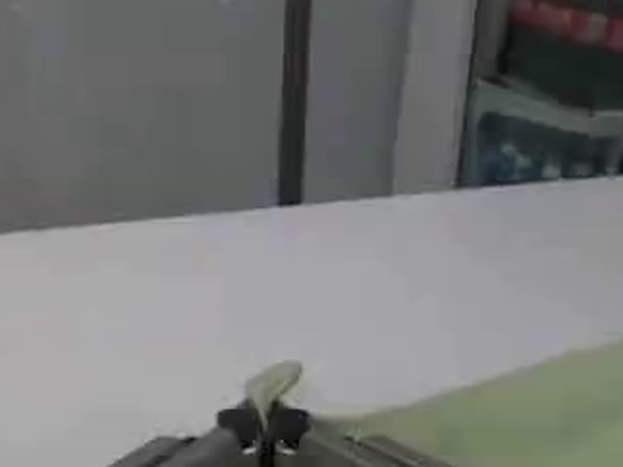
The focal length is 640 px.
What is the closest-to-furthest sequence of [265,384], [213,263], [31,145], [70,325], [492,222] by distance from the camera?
[265,384] → [70,325] → [213,263] → [492,222] → [31,145]

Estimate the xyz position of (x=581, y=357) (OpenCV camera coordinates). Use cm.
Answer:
(13.6, 6.4, 34.4)

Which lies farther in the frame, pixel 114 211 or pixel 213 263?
pixel 114 211

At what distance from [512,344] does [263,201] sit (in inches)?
53.44

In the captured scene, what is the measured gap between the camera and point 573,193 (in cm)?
57.8

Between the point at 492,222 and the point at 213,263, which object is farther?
the point at 492,222

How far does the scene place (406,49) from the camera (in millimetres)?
1645

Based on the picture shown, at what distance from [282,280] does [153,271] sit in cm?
8.3

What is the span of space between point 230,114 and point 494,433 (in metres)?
1.358

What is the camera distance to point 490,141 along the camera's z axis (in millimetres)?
1393

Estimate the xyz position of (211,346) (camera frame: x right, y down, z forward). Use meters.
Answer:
(-0.053, 0.059, 0.329)

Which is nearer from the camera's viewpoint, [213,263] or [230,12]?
[213,263]

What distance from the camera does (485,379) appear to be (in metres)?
0.324

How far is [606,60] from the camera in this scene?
43.40 inches

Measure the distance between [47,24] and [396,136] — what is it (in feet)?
2.976

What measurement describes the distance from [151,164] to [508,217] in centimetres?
116.0

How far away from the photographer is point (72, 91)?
54.83 inches

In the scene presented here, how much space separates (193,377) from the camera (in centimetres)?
30.4

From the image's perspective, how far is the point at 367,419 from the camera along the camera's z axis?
28.6cm

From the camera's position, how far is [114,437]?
261 mm

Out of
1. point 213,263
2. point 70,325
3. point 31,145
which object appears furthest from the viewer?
point 31,145

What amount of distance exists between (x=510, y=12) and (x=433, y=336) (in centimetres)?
111.9

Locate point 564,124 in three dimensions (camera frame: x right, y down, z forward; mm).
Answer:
(437, -190, 1198)
